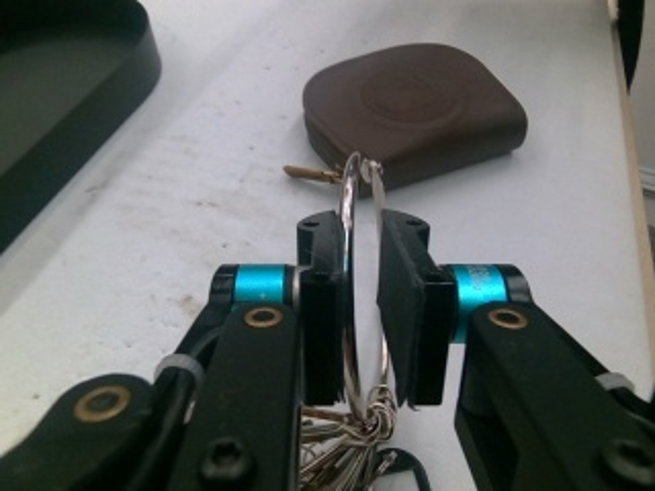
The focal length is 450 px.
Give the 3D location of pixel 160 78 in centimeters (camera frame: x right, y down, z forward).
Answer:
(-11.1, -11.1, 29.1)

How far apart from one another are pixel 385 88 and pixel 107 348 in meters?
0.181

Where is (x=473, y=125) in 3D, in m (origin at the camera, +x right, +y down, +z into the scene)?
(0.072, -0.059, 0.221)

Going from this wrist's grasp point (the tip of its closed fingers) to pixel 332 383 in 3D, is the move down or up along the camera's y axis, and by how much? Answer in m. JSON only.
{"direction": "down", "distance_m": 0.019}

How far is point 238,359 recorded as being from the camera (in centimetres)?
6.2

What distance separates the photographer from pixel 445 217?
21.8cm

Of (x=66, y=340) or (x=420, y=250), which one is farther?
(x=66, y=340)

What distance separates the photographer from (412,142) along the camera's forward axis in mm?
212

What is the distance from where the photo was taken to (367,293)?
0.634 ft

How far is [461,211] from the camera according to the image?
8.69 inches

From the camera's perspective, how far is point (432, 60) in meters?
0.251

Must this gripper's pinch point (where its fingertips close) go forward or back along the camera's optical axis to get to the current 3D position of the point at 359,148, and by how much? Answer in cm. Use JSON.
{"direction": "forward", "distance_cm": 9.7}

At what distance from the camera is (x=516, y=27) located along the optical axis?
0.336 meters

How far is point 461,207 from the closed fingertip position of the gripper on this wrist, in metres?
0.127

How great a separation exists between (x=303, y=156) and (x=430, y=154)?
0.228ft

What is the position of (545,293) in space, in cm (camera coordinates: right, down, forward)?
(9.4, 2.1, 19.3)

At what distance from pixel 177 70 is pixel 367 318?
220 millimetres

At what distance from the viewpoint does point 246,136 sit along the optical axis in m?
0.256

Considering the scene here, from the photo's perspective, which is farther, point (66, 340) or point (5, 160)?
point (5, 160)

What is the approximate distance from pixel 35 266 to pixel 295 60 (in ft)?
0.678

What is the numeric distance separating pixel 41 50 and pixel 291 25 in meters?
0.181

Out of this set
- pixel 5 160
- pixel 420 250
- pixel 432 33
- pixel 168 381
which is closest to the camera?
pixel 168 381

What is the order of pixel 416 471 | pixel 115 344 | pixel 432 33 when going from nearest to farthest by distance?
pixel 416 471 < pixel 115 344 < pixel 432 33

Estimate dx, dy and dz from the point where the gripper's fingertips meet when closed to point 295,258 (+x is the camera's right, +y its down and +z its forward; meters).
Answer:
(-0.022, -0.001, 0.088)

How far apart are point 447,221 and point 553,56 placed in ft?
0.598

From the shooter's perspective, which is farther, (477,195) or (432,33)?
(432,33)

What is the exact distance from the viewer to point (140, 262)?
20.0cm
